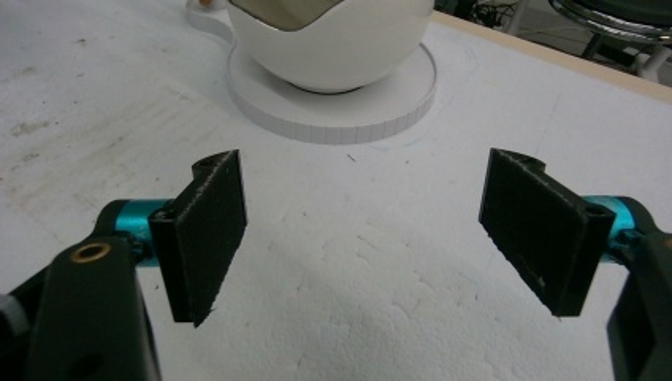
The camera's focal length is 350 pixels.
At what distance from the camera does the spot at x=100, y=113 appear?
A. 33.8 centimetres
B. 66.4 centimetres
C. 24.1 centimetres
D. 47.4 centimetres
C.
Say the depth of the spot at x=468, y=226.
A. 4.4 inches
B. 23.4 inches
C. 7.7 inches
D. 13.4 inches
C.
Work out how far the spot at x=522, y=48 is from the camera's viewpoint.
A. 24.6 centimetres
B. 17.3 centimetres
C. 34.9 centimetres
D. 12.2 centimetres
C.
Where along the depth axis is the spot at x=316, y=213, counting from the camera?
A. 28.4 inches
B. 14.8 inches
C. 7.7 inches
C.
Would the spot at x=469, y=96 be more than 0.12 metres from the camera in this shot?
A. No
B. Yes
B.
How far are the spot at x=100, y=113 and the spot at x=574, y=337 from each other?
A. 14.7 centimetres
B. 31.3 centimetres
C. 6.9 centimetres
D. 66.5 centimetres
B.
